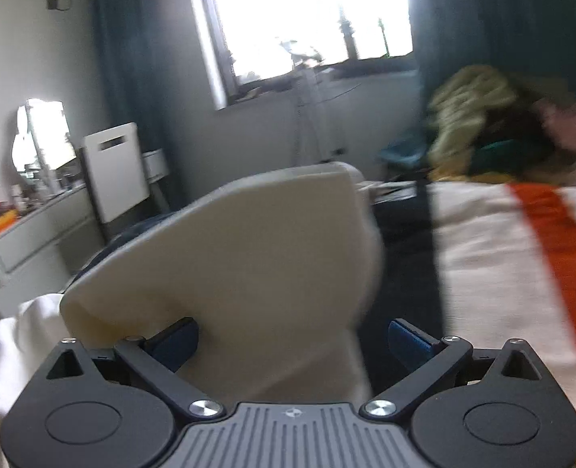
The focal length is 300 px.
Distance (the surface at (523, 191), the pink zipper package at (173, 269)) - not in frame
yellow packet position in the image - can't see any yellow packet
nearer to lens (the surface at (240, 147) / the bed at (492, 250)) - the bed at (492, 250)
